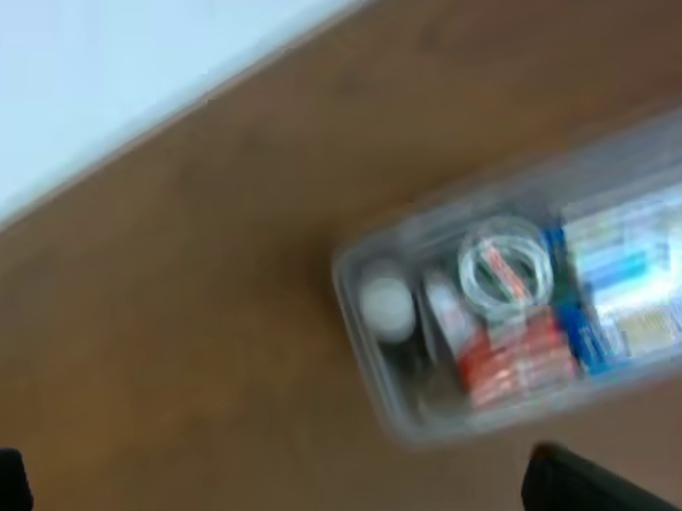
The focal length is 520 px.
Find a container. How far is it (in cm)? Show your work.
Position in the image: (661, 166)
Endpoints: (543, 164), (626, 389)
Span in pixels = sqrt((626 - 543)**2 + (389 - 164)**2) = 240 px
Actual span ~ 17.4 cm
Depth = focal length * actual span / span in pixels = 520 * 17.4 / 240 = 37.7 cm
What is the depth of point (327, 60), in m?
0.52
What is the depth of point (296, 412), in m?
0.42
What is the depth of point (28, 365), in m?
0.54
